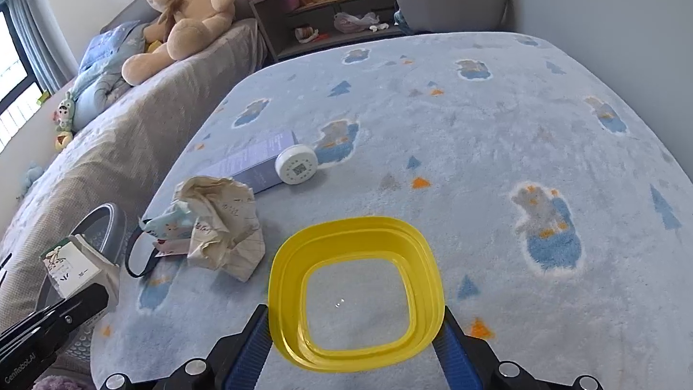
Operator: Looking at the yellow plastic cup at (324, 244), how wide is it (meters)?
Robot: 0.073 meters.
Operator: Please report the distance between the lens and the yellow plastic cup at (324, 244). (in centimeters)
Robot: 13.8 centimeters.
